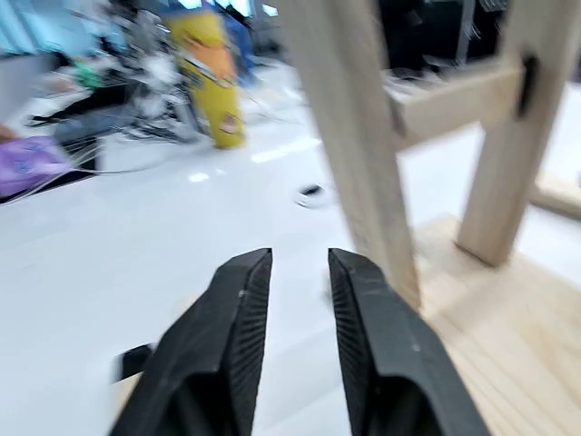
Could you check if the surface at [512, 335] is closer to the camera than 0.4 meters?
yes
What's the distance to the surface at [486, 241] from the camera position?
Depth: 0.217 meters.
